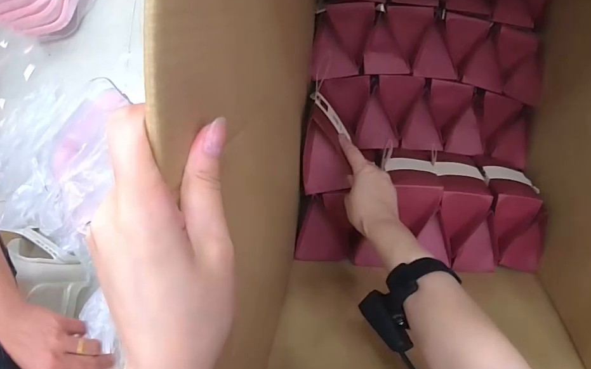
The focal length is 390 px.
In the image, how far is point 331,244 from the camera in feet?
1.96

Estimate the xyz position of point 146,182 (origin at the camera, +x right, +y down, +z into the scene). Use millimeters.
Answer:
(-59, -1, 146)

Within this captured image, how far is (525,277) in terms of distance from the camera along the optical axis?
0.54 metres

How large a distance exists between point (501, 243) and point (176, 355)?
1.775 ft

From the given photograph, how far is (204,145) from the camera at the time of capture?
17.6cm

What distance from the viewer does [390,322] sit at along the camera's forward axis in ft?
1.20

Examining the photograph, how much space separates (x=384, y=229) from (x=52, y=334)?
1.211 feet

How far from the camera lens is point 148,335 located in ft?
0.50

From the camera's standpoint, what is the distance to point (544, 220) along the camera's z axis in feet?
1.76

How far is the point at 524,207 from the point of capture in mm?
513

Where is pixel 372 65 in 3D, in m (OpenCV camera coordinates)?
(0.126, -0.198, 0.617)

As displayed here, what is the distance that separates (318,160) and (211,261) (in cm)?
38.2

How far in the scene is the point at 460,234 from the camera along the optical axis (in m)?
0.56

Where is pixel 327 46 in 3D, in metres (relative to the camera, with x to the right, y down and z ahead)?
(0.051, -0.229, 0.619)

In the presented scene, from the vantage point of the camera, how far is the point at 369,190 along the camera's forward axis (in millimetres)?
452
